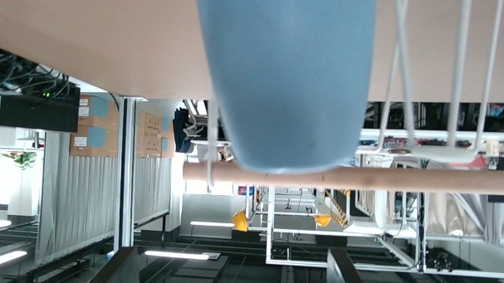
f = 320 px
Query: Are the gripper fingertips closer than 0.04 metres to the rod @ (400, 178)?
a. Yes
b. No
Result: b
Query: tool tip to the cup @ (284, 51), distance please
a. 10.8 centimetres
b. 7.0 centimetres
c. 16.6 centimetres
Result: a
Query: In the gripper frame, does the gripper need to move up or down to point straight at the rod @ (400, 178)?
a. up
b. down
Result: a
